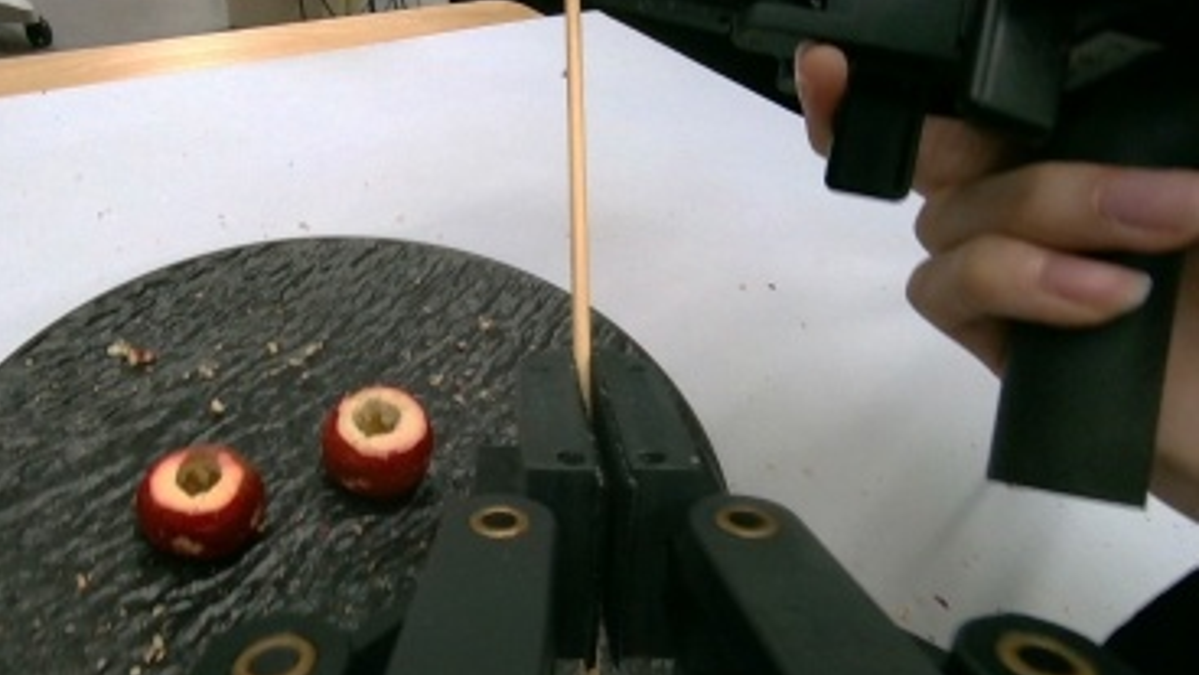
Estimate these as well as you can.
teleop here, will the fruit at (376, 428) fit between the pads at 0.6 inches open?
no

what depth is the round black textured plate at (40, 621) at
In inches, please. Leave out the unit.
6.1

